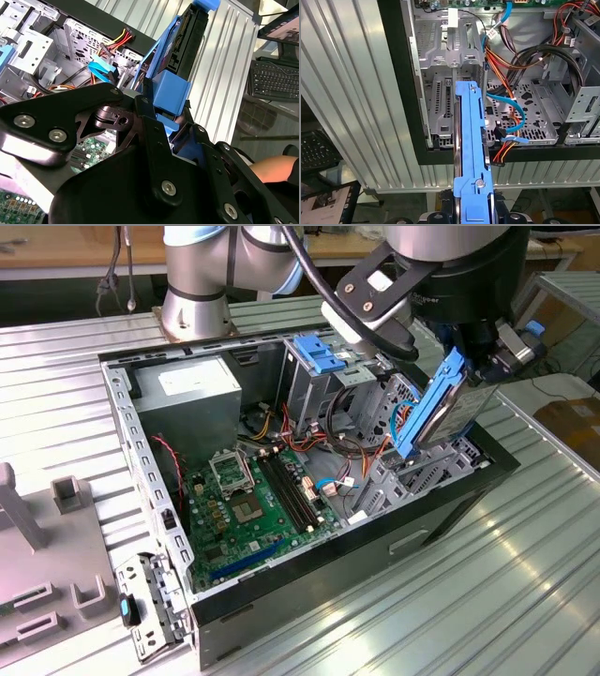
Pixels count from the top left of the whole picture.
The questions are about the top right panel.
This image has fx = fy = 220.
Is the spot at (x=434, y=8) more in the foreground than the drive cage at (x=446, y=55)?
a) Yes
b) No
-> b) No
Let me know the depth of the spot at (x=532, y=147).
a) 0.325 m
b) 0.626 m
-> a) 0.325 m
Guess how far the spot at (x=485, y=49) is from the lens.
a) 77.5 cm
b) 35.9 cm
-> b) 35.9 cm
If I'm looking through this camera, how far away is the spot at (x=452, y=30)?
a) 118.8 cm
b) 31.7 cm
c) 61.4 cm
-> b) 31.7 cm
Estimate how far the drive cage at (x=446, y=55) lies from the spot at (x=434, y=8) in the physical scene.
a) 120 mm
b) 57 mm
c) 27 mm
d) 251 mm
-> a) 120 mm
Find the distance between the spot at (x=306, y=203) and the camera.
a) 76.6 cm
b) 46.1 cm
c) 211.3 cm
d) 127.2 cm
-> a) 76.6 cm
